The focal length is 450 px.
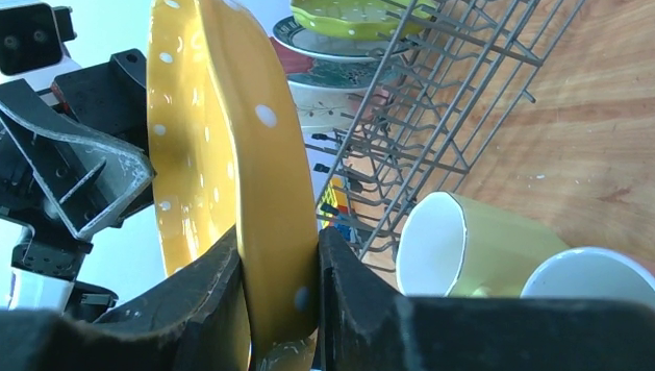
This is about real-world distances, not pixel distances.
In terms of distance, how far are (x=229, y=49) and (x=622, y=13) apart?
348 millimetres

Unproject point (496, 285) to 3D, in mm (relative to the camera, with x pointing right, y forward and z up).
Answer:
(103, 281, -61)

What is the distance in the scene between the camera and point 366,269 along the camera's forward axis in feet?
0.33

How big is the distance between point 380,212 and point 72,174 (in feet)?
1.44

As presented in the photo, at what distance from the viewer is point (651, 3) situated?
326 mm

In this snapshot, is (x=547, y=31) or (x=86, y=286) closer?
(x=547, y=31)

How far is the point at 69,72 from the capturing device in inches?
10.98

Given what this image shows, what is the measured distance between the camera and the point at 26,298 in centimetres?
43.0

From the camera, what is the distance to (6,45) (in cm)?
26.6

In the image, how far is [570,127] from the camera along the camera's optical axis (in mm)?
370

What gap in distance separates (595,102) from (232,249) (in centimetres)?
34.1

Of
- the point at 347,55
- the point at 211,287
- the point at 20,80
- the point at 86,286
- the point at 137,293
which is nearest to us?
the point at 211,287

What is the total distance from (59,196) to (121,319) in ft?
0.70

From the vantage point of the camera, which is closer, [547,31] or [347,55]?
[547,31]

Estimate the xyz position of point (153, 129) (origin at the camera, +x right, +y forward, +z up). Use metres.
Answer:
(-0.103, 0.257, 0.033)

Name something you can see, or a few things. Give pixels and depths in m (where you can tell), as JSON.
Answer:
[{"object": "yellow plate", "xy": [212, 137]}, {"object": "dish rack", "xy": [451, 44]}, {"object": "wooden table", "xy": [618, 137], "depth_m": 0.326}, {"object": "green dotted dish", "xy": [352, 13]}, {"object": "pale yellow mug", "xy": [483, 235], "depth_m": 0.283}, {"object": "white flowered mug", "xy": [618, 293]}]

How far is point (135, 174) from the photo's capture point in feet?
0.71

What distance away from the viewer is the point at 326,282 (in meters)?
0.10
